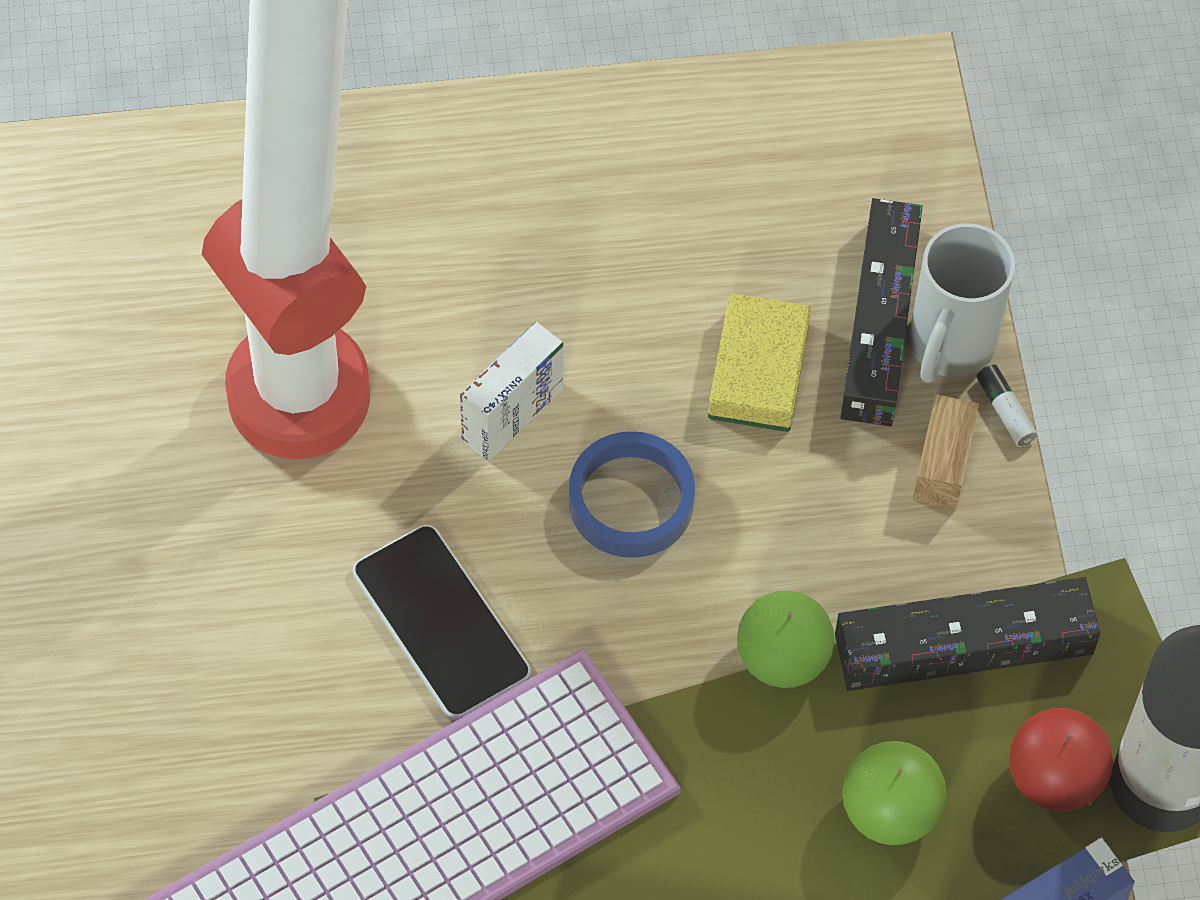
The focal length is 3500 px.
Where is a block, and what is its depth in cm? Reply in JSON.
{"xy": [945, 451], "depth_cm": 260.8}
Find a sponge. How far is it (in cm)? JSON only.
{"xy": [759, 362], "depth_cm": 265.2}
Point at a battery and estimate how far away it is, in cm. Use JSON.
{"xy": [1006, 405], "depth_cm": 265.1}
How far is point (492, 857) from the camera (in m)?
2.472
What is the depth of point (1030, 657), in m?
2.557
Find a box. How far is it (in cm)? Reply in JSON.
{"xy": [512, 391], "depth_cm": 258.6}
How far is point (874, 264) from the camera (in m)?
2.683
